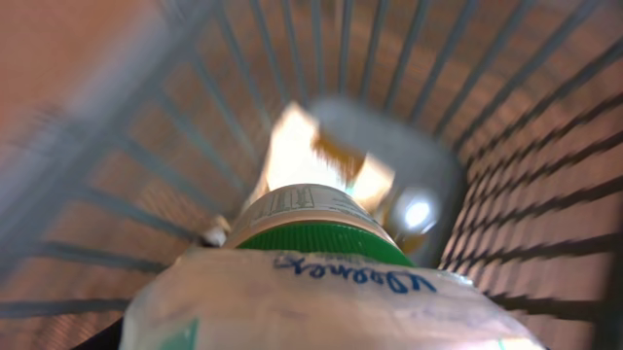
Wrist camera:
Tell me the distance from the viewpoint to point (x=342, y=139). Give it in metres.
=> Approx. 0.412 m.
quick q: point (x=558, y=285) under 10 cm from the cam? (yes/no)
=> No.
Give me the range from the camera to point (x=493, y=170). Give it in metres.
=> Approx. 0.331 m.
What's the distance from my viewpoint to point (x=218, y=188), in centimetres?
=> Approx. 31.7 cm.
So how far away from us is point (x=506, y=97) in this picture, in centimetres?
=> Approx. 29.7 cm.
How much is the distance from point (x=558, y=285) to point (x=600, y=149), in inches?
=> Approx. 3.6 in.
